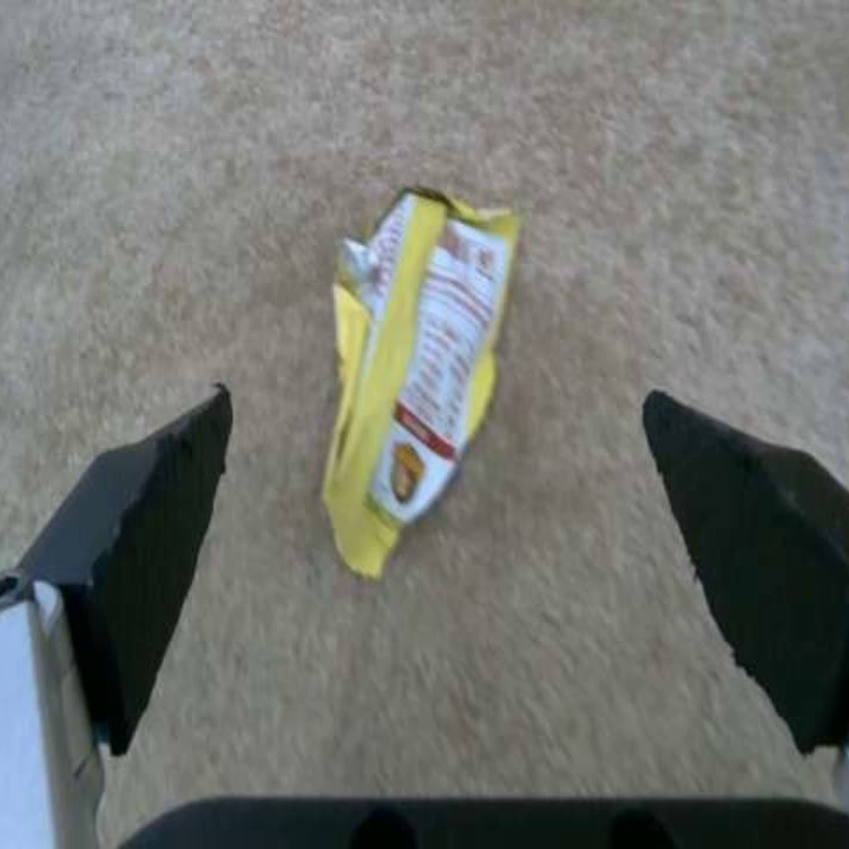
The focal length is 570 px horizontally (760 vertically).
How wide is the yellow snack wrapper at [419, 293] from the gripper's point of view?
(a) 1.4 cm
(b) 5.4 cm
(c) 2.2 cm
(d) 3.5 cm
b
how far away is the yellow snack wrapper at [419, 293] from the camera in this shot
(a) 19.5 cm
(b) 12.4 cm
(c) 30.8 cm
a
